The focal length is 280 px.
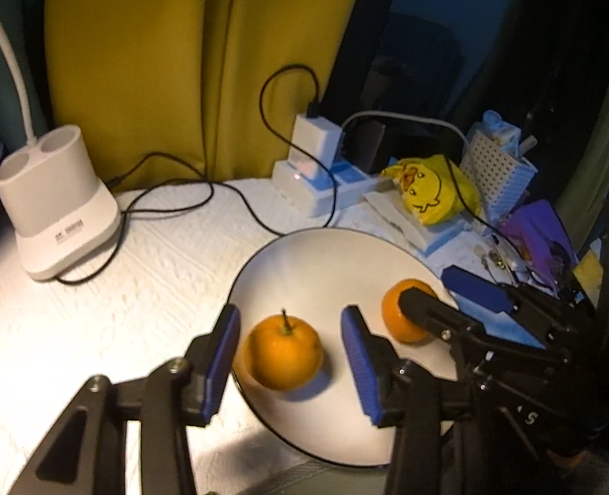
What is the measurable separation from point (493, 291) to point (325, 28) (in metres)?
0.24

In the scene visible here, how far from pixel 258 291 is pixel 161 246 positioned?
9.4 centimetres

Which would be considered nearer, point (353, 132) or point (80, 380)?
point (80, 380)

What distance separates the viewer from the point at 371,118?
0.908 feet

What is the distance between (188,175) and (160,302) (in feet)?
0.51

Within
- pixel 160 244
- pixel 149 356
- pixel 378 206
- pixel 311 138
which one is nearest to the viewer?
pixel 149 356

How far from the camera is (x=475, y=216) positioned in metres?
0.27

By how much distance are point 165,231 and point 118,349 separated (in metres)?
0.11

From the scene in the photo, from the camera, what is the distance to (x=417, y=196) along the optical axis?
0.28 meters

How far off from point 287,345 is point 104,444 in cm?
9.9

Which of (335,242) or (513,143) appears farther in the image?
(513,143)

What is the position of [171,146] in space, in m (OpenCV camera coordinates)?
(-0.130, -0.100, 0.241)

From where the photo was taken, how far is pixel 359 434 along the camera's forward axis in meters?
0.14

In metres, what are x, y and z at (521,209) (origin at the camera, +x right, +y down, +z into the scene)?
(0.365, -0.062, 0.363)

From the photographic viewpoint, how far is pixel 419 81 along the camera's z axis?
1.353 ft

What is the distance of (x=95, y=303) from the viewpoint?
152 millimetres

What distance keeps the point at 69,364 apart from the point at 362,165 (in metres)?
0.34

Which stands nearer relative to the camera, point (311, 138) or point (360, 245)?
point (360, 245)

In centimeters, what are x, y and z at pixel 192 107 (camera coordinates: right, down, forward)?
(-9.6, -12.3, 20.9)

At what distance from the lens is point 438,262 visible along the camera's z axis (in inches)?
10.98

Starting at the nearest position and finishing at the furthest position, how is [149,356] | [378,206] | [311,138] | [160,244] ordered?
[149,356]
[160,244]
[311,138]
[378,206]

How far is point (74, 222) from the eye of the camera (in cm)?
17.0

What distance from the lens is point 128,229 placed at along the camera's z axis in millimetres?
207
